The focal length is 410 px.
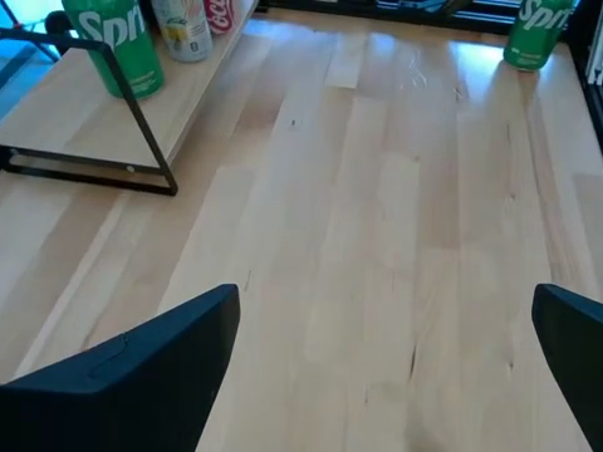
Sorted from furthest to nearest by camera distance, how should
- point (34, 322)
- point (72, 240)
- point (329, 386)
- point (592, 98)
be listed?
point (592, 98)
point (72, 240)
point (34, 322)
point (329, 386)

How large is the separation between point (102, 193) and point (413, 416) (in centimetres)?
39.8

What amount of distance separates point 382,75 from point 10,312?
1.709ft

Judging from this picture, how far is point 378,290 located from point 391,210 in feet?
0.33

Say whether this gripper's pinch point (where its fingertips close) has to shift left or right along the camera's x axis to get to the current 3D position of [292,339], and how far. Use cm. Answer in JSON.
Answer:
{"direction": "left", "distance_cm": 2.9}

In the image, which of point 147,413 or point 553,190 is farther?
point 553,190

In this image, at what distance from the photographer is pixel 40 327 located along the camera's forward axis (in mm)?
390

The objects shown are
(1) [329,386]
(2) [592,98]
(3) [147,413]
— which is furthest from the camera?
(2) [592,98]

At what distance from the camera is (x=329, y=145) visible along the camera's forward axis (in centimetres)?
50.8

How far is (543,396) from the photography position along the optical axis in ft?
1.08

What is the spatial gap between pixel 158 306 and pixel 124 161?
0.514 feet

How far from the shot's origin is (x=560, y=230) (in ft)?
1.39

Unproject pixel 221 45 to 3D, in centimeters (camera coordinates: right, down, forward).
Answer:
(-10.5, -24.0, 55.6)

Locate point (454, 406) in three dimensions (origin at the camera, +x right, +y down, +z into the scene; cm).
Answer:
(12.9, 15.3, 32.9)

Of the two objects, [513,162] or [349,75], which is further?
[349,75]

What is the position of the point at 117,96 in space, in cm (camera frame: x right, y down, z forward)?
(-21.1, -15.1, 49.5)

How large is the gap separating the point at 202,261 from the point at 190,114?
6.87 inches

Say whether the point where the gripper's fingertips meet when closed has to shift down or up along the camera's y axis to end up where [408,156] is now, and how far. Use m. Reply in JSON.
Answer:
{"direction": "up", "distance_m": 0.106}

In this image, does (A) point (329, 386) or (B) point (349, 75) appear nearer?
(A) point (329, 386)

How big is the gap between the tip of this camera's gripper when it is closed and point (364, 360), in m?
0.27

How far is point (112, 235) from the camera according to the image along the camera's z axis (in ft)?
1.46

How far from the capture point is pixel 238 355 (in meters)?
0.36

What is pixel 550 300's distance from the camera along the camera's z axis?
0.298 ft

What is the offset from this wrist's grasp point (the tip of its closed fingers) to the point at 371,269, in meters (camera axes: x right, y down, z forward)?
(0.049, 0.024, 0.299)

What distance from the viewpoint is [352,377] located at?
348mm

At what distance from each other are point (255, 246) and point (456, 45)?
0.47 meters

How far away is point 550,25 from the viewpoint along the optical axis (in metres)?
0.52
